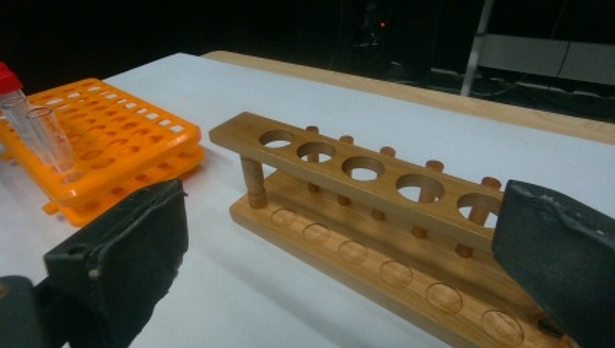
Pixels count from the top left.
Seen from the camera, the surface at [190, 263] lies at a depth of 0.23m.
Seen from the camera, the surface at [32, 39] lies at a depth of 0.91m.
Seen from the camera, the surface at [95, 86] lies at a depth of 0.40m.
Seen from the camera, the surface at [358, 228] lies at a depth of 0.23m.
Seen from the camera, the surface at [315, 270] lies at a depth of 0.22m.
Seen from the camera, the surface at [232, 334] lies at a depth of 0.19m.
